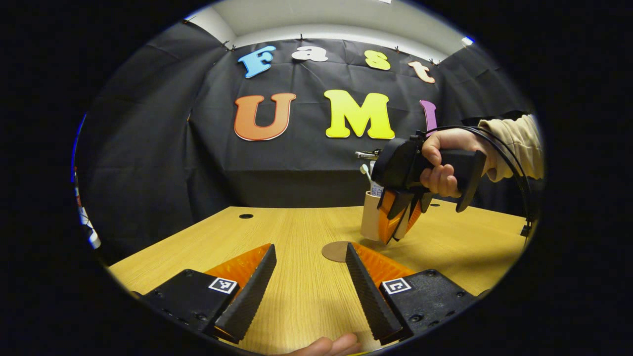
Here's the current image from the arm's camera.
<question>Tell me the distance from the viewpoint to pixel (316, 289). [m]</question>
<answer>0.168 m</answer>
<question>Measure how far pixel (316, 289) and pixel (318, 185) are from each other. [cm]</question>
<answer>52.9 cm</answer>
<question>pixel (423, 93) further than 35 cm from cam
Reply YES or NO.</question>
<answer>YES</answer>
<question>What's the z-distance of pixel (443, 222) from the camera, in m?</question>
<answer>0.360 m</answer>
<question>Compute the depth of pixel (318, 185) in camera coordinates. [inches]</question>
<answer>26.6 in</answer>
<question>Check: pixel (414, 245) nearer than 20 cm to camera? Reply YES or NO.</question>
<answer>NO</answer>
